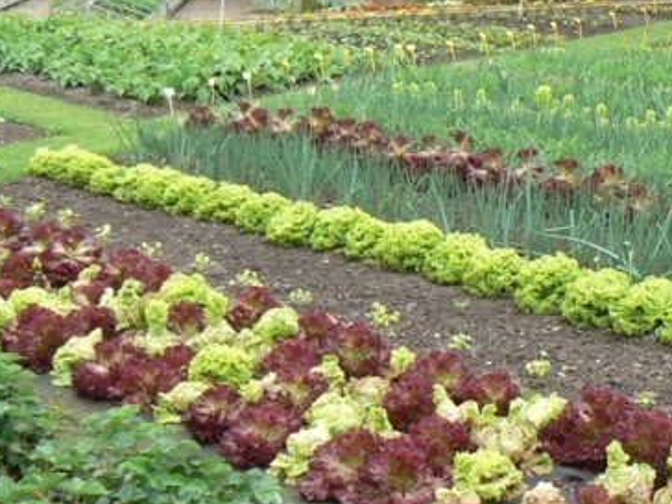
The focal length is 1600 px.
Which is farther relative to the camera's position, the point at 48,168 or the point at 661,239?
the point at 48,168

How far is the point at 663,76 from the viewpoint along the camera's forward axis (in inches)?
509

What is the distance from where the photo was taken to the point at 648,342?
735 centimetres

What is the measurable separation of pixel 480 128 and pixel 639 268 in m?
3.01

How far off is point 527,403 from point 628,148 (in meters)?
4.09

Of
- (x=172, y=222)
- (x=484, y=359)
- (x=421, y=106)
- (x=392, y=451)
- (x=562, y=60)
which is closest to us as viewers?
(x=392, y=451)

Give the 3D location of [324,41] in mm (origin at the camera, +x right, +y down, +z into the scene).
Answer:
(-132, -2306, 17580)

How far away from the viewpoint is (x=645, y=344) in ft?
24.1

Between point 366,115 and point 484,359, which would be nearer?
point 484,359

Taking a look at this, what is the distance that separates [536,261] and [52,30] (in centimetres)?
1059

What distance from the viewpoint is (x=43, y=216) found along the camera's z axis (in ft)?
32.5

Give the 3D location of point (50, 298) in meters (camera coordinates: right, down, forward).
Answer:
(-1.39, 0.22, 7.75)

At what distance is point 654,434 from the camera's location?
581cm

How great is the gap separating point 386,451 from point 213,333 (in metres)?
1.70

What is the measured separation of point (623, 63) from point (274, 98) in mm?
3105

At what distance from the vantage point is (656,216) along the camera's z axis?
845 centimetres

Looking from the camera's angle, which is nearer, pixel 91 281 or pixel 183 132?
pixel 91 281

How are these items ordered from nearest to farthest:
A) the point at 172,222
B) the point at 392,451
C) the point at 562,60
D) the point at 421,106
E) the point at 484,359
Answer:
the point at 392,451, the point at 484,359, the point at 172,222, the point at 421,106, the point at 562,60

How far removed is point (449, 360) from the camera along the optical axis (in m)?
6.59

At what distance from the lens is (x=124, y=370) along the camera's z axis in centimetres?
672

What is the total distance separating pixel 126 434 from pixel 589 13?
713 inches

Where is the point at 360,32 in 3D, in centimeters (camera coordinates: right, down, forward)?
(30, -263, 1924)

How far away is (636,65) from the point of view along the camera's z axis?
13.6m
